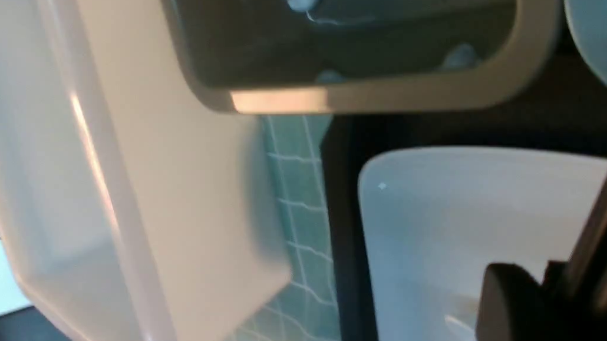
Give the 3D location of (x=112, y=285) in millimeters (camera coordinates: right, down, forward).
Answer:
(-200, 121, 581)

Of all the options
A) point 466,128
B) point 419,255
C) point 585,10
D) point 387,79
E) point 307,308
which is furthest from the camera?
point 307,308

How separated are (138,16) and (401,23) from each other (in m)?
0.17

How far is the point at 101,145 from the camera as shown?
13.09 inches

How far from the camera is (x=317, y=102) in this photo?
0.24 m

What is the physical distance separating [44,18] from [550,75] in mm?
274

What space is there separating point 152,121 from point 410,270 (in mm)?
201

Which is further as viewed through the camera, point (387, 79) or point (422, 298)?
point (422, 298)

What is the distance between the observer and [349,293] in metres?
0.38

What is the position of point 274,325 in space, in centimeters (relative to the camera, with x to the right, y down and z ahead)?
(-2.7, 15.1, 52.3)

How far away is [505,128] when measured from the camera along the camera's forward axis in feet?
0.90

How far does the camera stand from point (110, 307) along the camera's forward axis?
53.4cm

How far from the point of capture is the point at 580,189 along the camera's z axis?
9.58 inches

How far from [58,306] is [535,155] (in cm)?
50.5

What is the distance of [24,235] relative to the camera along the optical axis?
669mm

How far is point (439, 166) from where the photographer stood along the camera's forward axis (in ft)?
0.99

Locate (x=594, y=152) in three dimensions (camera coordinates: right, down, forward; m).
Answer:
(0.136, -0.008, 0.242)

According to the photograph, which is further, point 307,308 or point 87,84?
point 307,308

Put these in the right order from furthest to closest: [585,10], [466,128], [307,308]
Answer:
1. [307,308]
2. [466,128]
3. [585,10]

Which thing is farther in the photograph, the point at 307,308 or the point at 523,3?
the point at 307,308

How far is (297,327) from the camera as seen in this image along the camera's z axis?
0.49 m

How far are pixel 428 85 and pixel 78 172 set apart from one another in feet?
1.99

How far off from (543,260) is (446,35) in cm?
13.0
